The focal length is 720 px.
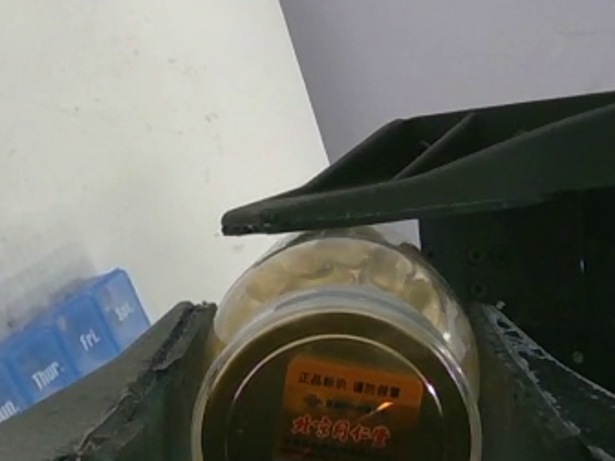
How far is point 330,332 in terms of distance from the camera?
0.111 m

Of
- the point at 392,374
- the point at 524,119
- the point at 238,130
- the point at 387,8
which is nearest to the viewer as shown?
the point at 392,374

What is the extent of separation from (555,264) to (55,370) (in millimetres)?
217

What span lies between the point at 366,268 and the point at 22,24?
1.012ft

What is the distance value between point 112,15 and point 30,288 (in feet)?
0.609

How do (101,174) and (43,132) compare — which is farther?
(101,174)

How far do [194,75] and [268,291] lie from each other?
1.322 ft

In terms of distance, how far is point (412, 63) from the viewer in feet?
2.202

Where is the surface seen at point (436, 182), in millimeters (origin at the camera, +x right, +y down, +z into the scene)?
(27, -10, 151)

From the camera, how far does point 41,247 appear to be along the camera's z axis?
1.142 ft

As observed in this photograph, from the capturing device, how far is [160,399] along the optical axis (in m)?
0.099

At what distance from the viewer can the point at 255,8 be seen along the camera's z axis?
610mm

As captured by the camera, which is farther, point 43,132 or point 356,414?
point 43,132

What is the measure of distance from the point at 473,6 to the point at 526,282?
19.96 inches

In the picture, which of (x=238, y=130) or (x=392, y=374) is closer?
(x=392, y=374)

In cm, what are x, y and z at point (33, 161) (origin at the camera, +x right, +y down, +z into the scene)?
(-13.3, -3.4, 35.7)

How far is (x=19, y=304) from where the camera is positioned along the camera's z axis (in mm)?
330

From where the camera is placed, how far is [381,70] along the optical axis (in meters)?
0.683

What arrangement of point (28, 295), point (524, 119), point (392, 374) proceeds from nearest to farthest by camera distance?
point (392, 374)
point (524, 119)
point (28, 295)

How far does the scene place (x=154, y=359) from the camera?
0.108m

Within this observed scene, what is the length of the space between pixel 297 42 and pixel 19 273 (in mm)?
440

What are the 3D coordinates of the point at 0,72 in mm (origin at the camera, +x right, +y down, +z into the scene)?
(-147, -76, 352)

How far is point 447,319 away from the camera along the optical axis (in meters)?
0.126
